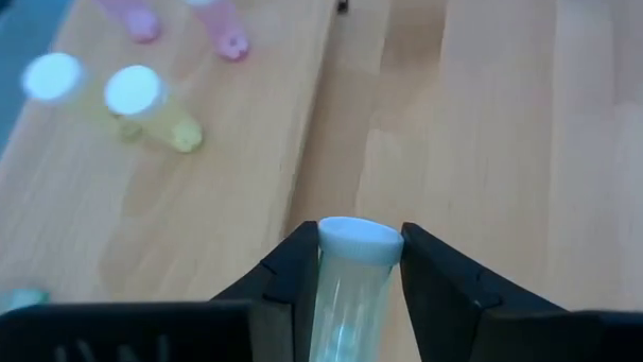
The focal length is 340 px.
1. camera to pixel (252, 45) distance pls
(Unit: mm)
243
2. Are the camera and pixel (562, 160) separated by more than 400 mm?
Nope.
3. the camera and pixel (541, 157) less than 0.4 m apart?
Yep.
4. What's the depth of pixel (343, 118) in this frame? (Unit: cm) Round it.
27
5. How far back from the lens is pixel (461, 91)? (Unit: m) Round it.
0.27
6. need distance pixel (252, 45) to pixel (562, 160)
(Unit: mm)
247
